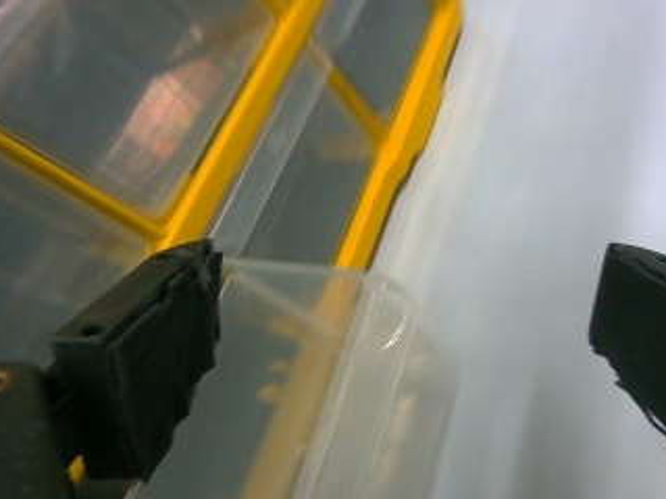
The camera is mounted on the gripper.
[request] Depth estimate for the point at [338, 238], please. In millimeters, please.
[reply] roughly 255mm
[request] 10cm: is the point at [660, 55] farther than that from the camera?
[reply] yes
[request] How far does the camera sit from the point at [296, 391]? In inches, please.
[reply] roughly 9.0in
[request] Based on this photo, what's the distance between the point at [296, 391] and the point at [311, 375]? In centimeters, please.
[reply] roughly 1.1cm
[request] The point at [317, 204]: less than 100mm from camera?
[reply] no
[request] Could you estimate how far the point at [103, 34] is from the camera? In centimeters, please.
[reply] roughly 16.0cm
